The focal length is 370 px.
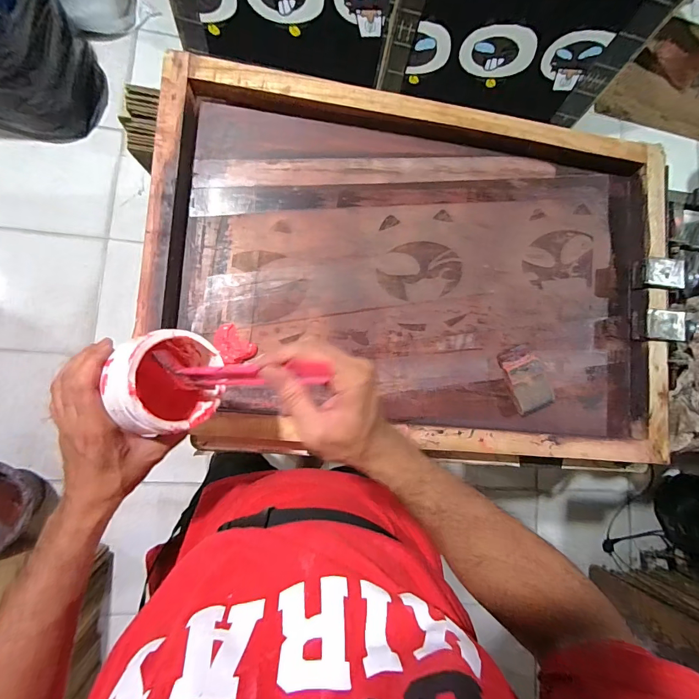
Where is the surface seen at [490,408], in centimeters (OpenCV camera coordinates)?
(25.0, 10.2, 64.4)

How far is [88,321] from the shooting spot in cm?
129.1

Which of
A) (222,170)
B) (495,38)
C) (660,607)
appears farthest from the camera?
(495,38)

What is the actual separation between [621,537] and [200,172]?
1.863m

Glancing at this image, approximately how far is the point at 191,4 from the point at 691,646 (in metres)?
2.466

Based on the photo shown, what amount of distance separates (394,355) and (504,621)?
0.386 m

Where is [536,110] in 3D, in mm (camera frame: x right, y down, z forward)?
(727, -921, 1409)

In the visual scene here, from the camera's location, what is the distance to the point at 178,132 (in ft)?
1.906

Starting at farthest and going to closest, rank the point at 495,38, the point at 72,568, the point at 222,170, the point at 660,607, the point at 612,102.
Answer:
the point at 612,102
the point at 495,38
the point at 660,607
the point at 222,170
the point at 72,568

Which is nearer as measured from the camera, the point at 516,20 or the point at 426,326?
the point at 426,326

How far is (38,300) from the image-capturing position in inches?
50.99

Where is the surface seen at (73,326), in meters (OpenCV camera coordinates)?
(-0.908, -0.078, 1.290)

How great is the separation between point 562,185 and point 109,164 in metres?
1.401

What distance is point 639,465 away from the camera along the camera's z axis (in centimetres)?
65.4

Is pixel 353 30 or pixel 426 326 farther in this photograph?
pixel 353 30

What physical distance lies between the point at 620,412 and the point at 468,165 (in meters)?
0.520

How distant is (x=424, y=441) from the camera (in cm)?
57.7

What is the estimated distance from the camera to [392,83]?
54.85 inches

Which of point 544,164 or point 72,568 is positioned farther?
point 544,164

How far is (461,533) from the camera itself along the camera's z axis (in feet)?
1.037

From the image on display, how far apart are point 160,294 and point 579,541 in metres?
1.684

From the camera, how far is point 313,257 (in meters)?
0.618

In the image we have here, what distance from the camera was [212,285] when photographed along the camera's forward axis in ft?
1.981
